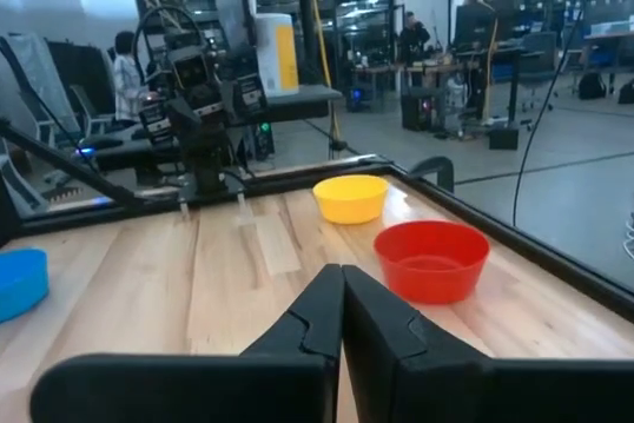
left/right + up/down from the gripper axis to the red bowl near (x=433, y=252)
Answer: 13.5 cm to the right, 14.8 cm down
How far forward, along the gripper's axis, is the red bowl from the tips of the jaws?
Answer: 31.3 cm
